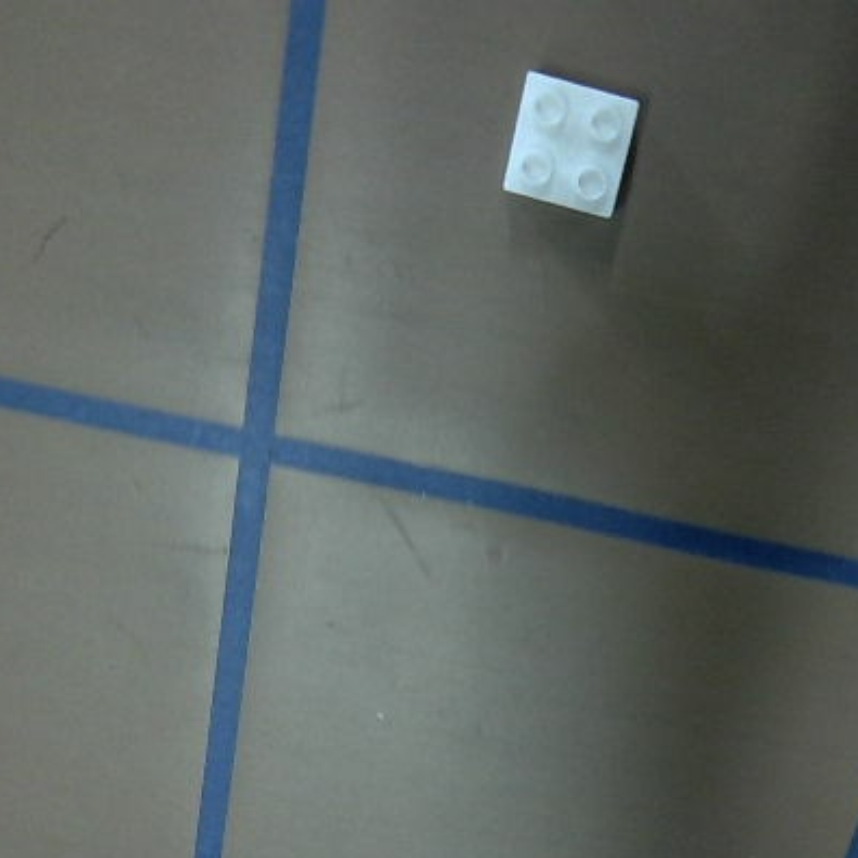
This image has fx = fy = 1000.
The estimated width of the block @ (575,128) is 3.1 cm.
